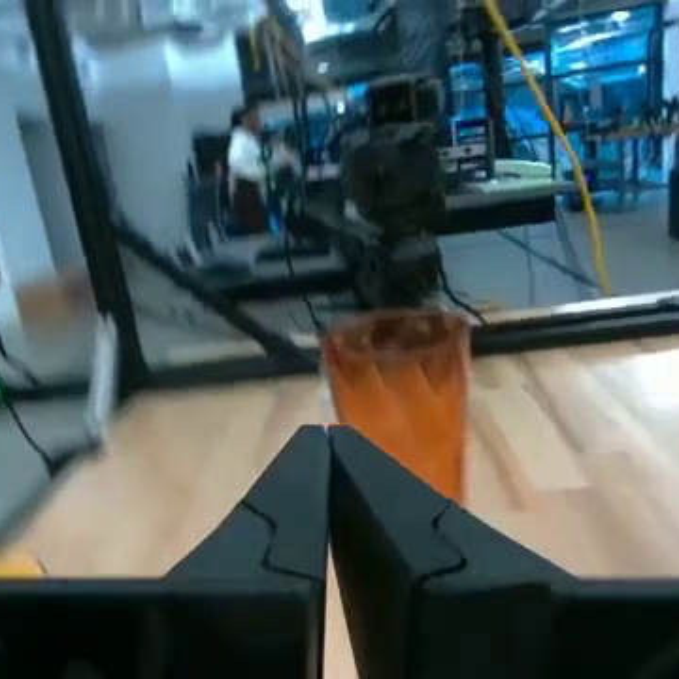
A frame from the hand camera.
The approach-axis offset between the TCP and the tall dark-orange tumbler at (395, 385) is 18.7 centimetres.
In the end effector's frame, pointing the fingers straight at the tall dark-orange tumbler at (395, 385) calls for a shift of 5.0 centimetres to the right and 7.3 centimetres down.
